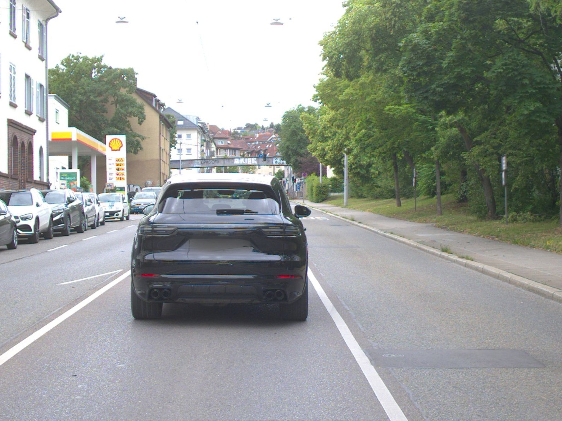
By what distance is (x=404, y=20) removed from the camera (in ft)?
126

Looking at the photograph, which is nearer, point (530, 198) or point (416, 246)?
point (416, 246)

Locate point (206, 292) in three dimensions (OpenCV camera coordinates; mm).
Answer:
(-775, 840, 12409)

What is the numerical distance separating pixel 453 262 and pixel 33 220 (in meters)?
15.1

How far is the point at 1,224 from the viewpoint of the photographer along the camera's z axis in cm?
2945

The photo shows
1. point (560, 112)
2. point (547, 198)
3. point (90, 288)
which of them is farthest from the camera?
point (547, 198)

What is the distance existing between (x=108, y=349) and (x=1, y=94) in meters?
38.8

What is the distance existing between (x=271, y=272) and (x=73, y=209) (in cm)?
2901

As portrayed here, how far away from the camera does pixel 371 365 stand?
411 inches

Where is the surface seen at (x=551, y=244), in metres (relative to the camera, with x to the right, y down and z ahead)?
(5.96, 0.74, 26.61)

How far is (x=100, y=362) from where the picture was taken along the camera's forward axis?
10418mm

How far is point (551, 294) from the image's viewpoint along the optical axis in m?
17.0

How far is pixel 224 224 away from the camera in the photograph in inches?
488

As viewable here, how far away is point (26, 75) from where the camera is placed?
5376cm

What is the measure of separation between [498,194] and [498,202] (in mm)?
273

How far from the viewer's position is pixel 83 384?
9.29 m

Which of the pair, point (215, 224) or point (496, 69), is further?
point (496, 69)

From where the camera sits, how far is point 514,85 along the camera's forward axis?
27.4 m

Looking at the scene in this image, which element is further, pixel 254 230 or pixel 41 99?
pixel 41 99

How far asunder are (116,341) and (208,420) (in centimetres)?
398

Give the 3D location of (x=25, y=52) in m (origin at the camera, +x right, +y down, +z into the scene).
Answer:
(-11.37, -7.02, 53.38)

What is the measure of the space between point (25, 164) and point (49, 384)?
149ft

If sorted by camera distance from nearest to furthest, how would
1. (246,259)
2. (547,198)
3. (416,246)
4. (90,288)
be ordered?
(246,259) → (90,288) → (416,246) → (547,198)
